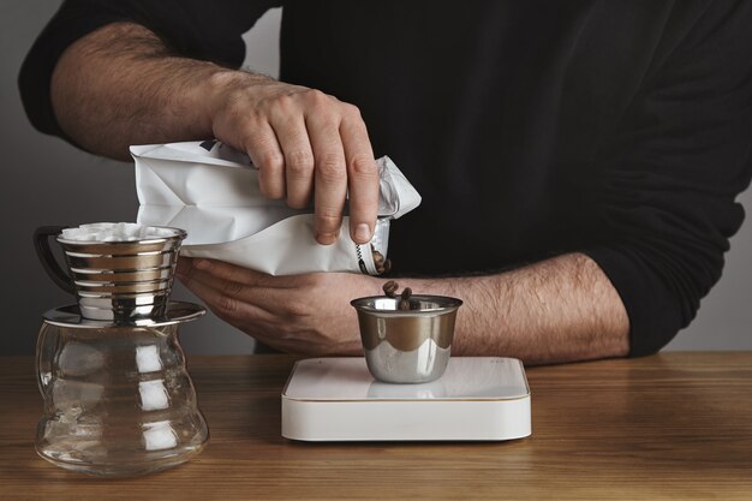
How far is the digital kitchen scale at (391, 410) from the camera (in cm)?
117.3
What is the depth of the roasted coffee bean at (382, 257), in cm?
130.1
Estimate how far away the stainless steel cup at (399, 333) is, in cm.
120.1
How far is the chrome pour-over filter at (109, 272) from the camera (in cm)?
109.3
